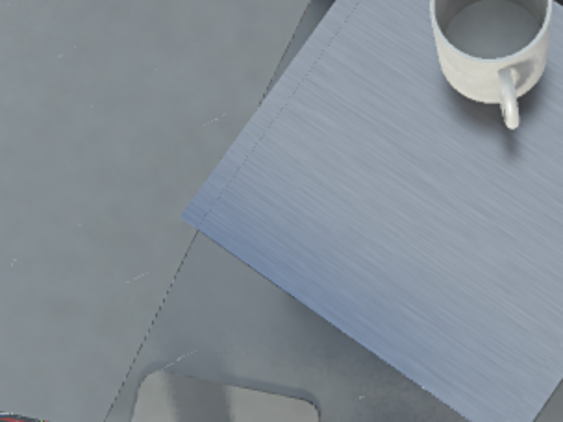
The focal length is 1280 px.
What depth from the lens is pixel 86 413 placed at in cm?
225.7

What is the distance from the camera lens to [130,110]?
7.706 ft

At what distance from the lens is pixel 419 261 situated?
1.02 m

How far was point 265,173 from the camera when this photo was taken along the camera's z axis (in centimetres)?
105.5

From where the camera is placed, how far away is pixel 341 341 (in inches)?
58.70

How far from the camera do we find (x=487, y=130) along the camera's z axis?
3.372 feet
